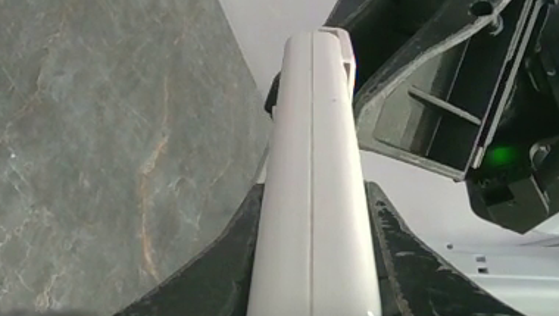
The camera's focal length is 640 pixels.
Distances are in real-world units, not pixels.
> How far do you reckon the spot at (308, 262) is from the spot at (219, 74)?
0.591m
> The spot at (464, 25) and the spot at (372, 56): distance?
0.038m
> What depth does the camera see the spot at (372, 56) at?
0.243m
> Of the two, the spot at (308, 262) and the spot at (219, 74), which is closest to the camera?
the spot at (308, 262)
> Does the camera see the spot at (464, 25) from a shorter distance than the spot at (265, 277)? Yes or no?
no
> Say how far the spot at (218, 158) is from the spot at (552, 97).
0.354m
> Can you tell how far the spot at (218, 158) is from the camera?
0.615m
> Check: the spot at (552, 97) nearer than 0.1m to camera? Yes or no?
no
